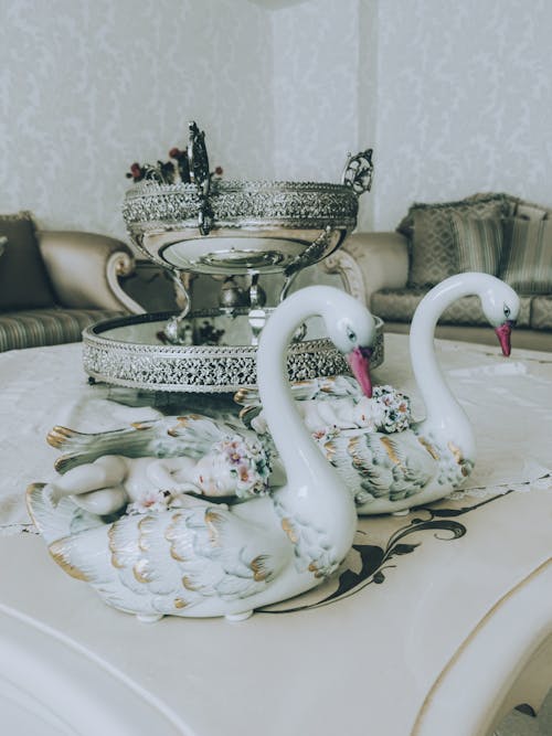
distance between the throw pillow @ (x=441, y=236) and the white ceramic swan figurine @ (x=223, y=535) (meters):
2.7
distance between pixel (x=325, y=107) and pixel (x=225, y=10) (meters):
0.6
distance between pixel (x=426, y=166) and pixel (x=170, y=622) (meters):
3.3
pixel (x=225, y=10) depth estimate (meters):
4.0
the throw pillow @ (x=441, y=236) distance from viewpoint (meters):
3.3
farther of the white ceramic swan figurine @ (x=223, y=535) and pixel (x=426, y=166):
pixel (x=426, y=166)
camera range to pixel (x=325, y=107) (meters):
4.1
pixel (x=170, y=622) depth value (meters):
0.8
